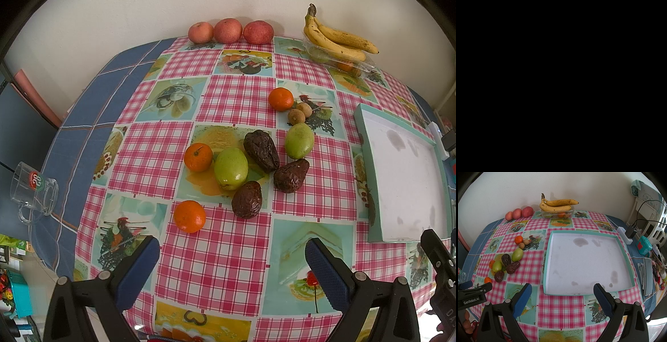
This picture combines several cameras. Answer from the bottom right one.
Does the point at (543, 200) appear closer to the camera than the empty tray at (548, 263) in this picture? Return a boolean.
False
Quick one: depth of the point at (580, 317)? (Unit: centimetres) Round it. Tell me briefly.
The camera sees the point at (580, 317) at a depth of 17 cm.
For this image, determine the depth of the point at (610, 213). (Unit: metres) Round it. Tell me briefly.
The z-distance from the camera to the point at (610, 213) is 0.45 m.
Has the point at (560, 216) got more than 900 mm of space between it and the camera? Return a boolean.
False
